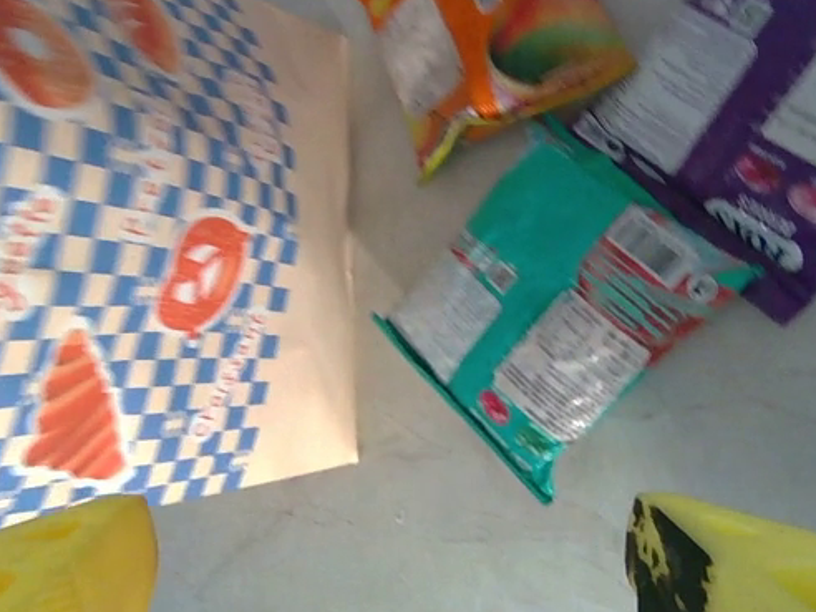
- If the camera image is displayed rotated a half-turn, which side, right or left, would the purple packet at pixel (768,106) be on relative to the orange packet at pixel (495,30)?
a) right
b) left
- b
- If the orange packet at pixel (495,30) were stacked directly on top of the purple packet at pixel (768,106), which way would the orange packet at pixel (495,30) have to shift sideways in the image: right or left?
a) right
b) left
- a
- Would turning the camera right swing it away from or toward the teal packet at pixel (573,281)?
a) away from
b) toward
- b
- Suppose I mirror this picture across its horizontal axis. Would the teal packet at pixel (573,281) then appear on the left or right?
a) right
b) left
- a
